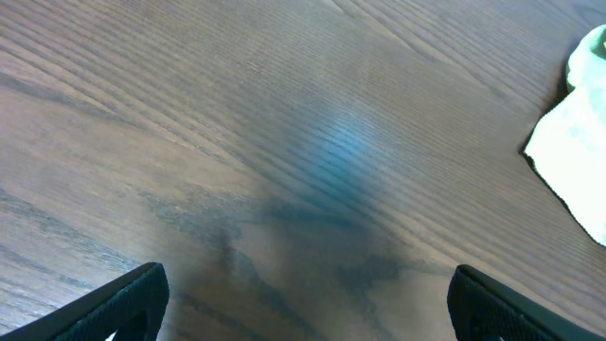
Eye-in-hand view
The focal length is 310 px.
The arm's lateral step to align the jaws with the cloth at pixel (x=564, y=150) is 0.247 m right.
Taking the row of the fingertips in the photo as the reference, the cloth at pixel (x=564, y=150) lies above it.
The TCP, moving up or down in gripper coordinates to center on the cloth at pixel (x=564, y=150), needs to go 0.037 m down.
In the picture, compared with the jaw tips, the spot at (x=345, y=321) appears lower.
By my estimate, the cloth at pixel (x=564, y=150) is 0.289 m from the camera.
